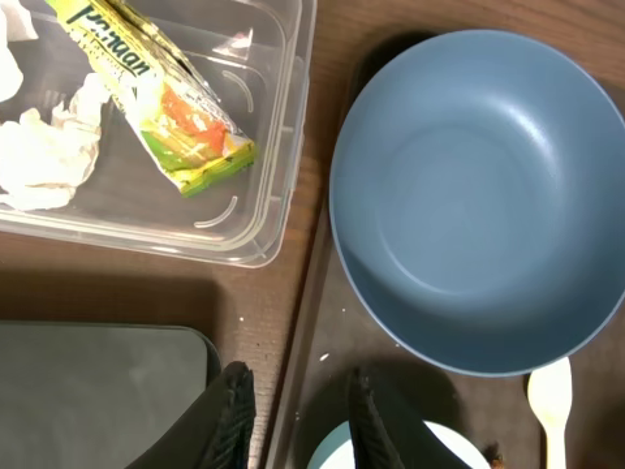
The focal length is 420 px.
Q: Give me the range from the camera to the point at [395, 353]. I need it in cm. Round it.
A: 28 cm.
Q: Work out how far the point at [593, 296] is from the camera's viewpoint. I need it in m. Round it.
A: 0.27 m.
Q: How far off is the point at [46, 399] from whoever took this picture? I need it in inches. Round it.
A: 10 in.
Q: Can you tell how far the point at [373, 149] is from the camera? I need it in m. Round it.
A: 0.28 m.
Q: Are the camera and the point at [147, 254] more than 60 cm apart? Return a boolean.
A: False
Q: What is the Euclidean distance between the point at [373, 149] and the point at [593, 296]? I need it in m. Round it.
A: 0.17 m.
